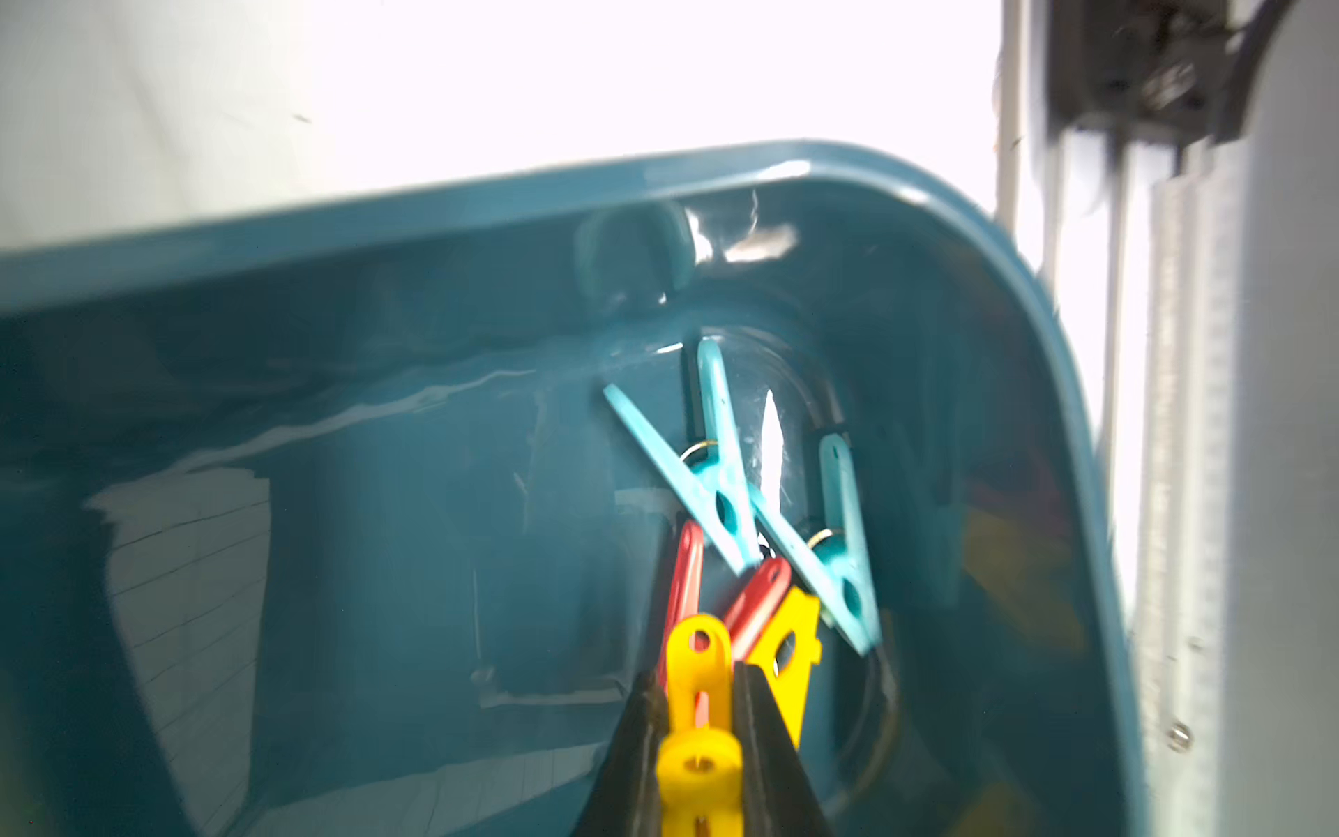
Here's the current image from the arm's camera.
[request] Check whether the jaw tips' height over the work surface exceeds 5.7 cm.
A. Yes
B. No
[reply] B
